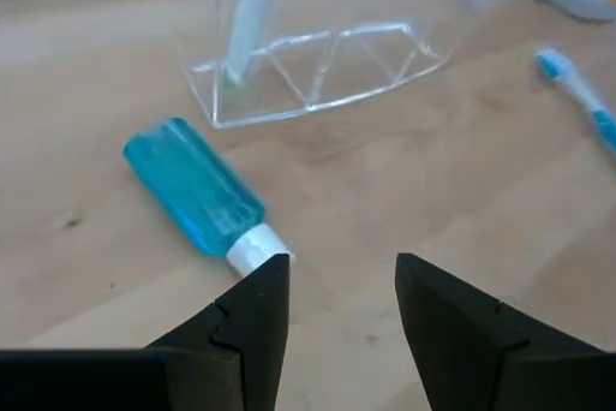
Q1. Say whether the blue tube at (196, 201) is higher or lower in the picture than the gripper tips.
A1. higher

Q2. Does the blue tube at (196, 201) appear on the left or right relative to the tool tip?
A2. left

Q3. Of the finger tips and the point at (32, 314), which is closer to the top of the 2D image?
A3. the finger tips

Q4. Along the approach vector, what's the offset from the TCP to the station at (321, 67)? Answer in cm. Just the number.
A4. 16.7

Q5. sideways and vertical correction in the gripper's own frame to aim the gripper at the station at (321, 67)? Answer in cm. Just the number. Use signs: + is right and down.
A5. -0.1, -4.9

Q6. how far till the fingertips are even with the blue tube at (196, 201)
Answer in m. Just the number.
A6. 0.056

